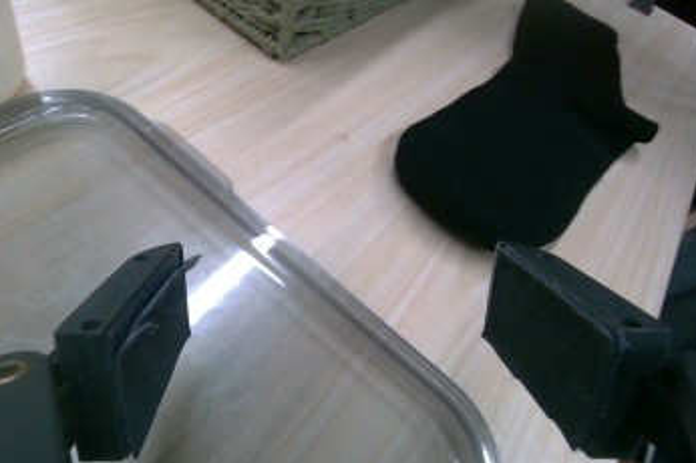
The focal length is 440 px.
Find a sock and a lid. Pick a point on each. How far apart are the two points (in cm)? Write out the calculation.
Sock: at (503, 158), depth ≈ 21.0 cm
Lid: at (21, 196), depth ≈ 14.3 cm
Difference across the image ≈ 19.3 cm
Depth difference = 21.0 - 14.3 = 6.7 cm
Distance = √(difference across the image² + depth difference²) = √(19.3² + 6.7²) = 20.4 cm
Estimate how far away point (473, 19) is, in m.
0.290
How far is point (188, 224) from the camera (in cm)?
15.3
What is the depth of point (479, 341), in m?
0.157
